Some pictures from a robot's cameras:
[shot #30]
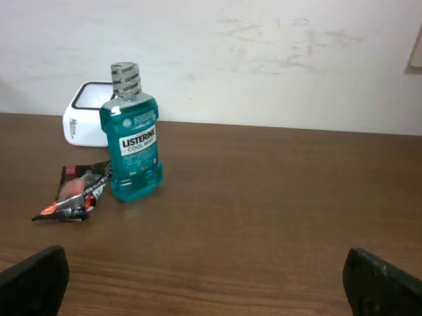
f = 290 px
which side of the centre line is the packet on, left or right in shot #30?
left
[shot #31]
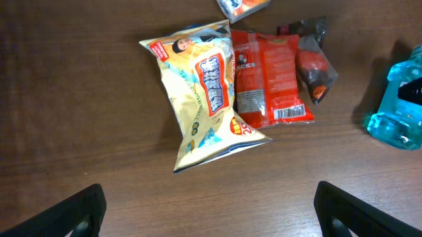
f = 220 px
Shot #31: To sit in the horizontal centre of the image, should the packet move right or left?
left
